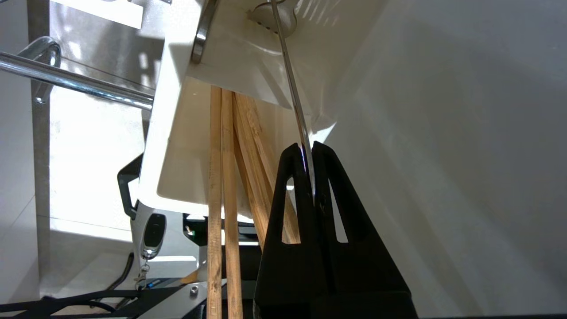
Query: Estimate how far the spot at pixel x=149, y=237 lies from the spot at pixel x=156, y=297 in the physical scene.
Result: approx 8.0 cm
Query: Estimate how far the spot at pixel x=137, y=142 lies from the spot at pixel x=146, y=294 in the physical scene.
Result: approx 55.5 cm
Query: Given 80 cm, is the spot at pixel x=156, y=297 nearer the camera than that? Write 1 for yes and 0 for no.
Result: 1
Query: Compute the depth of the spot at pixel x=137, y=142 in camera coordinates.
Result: 78.7 cm.
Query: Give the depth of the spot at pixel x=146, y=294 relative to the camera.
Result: 33.5 cm from the camera.
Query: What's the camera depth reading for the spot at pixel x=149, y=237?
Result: Looks like 37.8 cm.
